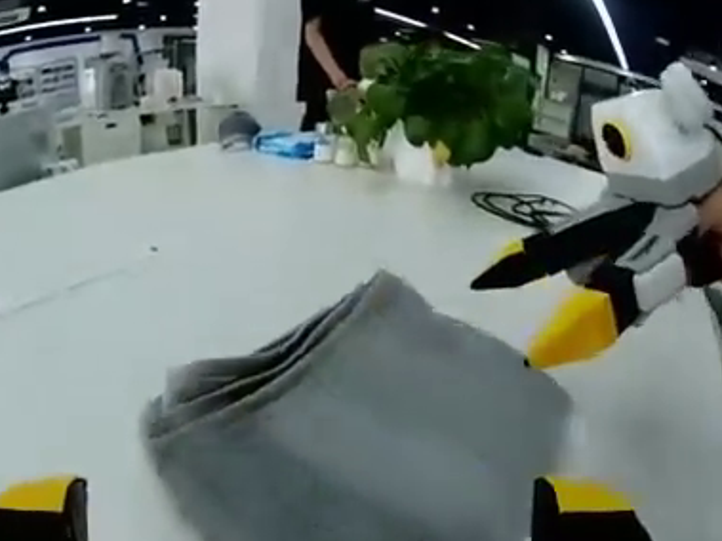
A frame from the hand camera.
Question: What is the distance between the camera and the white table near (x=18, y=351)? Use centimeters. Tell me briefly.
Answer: Somewhere near 22.5 centimetres.

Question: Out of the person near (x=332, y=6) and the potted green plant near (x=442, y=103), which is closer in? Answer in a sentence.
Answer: The potted green plant is closer.

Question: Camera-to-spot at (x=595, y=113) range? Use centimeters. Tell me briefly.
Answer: Estimated at 21.8 centimetres.

